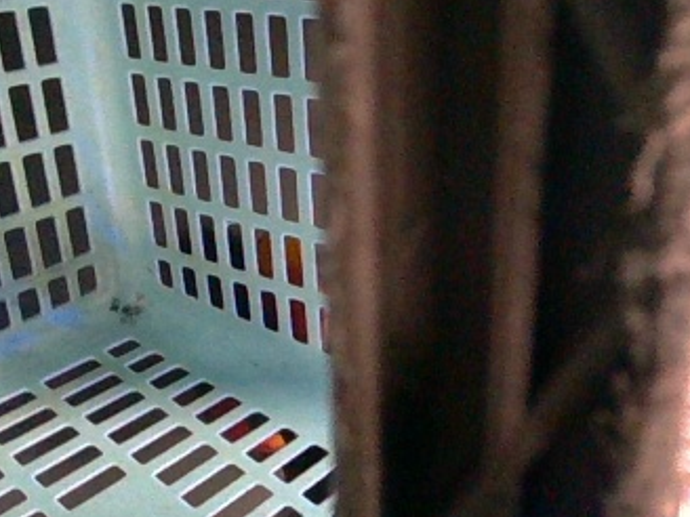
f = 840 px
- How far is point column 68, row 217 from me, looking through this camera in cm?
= 35.4
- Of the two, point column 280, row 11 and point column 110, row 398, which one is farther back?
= point column 110, row 398
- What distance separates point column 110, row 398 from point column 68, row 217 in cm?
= 7.7
